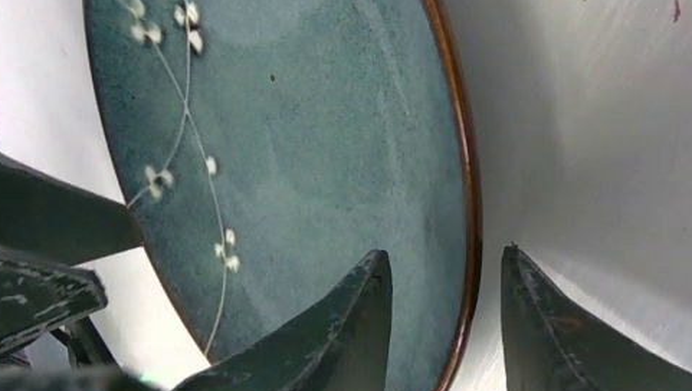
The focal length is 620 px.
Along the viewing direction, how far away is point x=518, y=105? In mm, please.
137 mm

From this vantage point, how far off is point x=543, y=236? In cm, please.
14.0 cm

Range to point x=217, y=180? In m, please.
0.254 m

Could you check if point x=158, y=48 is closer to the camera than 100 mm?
no

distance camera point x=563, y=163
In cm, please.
13.0 cm

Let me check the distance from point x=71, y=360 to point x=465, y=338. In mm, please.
460 mm

